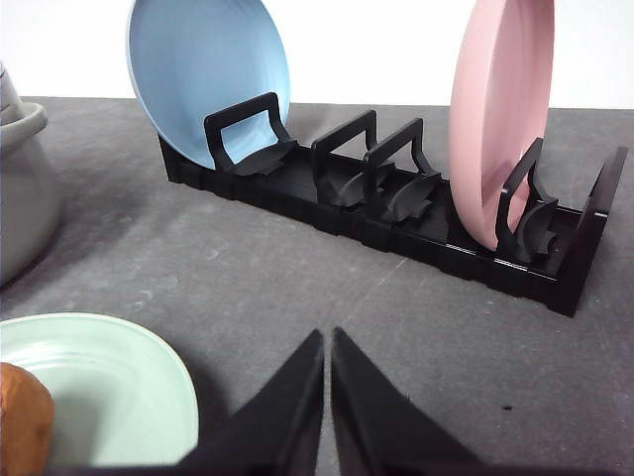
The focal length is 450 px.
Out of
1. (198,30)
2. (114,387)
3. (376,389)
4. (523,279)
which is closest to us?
(376,389)

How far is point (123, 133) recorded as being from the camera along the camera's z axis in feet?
2.010

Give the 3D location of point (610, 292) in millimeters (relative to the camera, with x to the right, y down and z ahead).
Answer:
(203, 39, 321)

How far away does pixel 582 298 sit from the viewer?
31.5 cm

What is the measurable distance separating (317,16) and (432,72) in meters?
0.186

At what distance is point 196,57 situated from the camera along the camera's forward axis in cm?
45.4

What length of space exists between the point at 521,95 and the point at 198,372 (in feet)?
1.097

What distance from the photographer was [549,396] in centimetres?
24.9

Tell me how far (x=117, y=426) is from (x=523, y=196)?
33.9 cm

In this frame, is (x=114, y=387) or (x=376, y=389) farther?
(x=114, y=387)

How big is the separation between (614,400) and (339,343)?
212 mm

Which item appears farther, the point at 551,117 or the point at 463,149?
the point at 551,117

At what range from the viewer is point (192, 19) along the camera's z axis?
44.3 centimetres

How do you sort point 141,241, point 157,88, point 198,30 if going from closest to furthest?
1. point 141,241
2. point 157,88
3. point 198,30

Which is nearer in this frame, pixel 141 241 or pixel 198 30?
pixel 141 241

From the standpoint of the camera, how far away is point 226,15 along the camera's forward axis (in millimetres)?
470

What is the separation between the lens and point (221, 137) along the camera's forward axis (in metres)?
0.468

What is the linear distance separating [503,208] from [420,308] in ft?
0.289

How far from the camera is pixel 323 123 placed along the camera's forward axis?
629 mm

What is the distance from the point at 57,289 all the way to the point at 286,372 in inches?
11.96

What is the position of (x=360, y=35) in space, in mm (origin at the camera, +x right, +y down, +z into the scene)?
(50, -291, 651)

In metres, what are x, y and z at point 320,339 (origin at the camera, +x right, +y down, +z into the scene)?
(-0.001, 0.027, 0.116)

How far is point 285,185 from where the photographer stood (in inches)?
17.97
